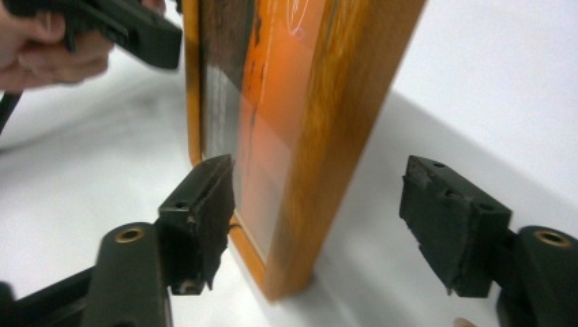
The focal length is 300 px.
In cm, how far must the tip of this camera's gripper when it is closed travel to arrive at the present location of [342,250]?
7.0

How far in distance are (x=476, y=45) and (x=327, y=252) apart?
20.6 centimetres

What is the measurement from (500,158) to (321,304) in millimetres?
135

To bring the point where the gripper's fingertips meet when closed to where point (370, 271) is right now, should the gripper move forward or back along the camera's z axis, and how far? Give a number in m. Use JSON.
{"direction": "forward", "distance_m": 0.043}

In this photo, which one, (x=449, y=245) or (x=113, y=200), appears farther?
(x=113, y=200)

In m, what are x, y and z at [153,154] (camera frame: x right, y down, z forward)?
(-0.112, -0.007, 0.244)

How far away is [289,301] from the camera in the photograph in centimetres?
15.5

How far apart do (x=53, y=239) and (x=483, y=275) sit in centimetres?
26.2

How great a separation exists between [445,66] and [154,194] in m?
0.243

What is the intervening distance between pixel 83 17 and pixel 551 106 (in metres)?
0.273

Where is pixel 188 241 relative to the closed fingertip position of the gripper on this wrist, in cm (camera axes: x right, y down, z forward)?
(-3.1, 1.1, -4.6)

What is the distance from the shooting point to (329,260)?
163 millimetres

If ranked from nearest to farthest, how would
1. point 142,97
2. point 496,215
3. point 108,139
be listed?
point 496,215 → point 108,139 → point 142,97

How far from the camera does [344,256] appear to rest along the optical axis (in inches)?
6.40

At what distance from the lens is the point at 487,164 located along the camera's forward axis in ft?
0.574

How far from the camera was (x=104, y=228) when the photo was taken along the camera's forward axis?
0.210m

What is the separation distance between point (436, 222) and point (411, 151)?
119 millimetres

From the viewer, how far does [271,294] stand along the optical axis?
14.7 cm

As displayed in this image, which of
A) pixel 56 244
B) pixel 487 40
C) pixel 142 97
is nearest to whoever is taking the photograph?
pixel 56 244

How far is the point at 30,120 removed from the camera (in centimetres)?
31.6

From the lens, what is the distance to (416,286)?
0.146 metres

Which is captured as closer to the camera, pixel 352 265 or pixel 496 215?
pixel 496 215

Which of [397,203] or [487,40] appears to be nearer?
[397,203]

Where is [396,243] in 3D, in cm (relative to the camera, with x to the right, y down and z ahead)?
(5.8, 4.4, 16.1)

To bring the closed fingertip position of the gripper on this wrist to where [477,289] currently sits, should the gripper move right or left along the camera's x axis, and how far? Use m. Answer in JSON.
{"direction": "right", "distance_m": 0.038}

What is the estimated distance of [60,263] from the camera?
0.200 meters

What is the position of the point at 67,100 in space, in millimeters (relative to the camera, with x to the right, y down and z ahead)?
(-245, -70, 326)
